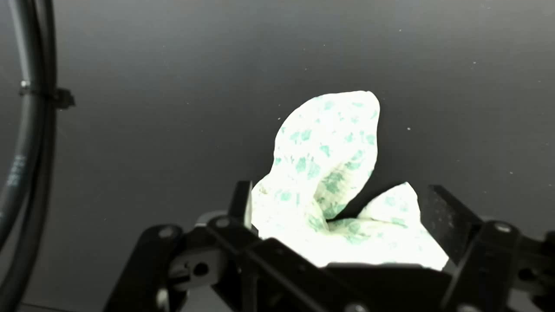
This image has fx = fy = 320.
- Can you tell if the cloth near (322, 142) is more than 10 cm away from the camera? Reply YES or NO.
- YES
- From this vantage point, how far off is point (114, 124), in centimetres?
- Estimated at 34.0 cm.
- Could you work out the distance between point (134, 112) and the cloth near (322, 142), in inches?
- My estimate is 7.9 in.
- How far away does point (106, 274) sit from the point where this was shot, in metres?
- Looks like 0.401 m.
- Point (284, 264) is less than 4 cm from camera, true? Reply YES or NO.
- NO
